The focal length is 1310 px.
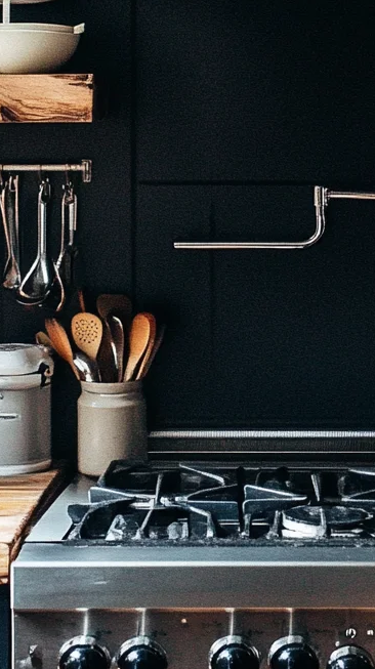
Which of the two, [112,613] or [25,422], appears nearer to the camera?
[112,613]

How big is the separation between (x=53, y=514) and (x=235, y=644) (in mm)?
443

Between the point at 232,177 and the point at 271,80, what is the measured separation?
20cm

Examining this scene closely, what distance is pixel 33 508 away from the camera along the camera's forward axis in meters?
2.17

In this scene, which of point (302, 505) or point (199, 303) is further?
point (199, 303)

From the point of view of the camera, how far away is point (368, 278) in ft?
8.21

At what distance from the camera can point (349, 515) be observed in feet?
6.76

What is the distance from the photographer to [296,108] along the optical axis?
248 cm

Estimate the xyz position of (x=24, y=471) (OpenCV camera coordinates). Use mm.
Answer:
(-293, 246, 2404)

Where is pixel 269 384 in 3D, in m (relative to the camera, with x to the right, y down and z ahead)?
(0.16, 0.10, 2.53)

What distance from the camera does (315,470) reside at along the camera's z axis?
7.76 feet

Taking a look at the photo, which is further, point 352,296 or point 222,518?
point 352,296

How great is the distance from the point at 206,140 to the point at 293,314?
1.22ft

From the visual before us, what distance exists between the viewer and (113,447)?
7.85 ft

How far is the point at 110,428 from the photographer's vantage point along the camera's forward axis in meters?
2.39

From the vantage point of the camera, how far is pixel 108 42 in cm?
249

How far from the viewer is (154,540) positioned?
1985 mm

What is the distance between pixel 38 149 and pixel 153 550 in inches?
37.1

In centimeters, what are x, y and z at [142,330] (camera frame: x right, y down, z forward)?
(-8, -1, 245)

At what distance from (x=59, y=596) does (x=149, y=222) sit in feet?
2.83

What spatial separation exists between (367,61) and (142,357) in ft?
2.31
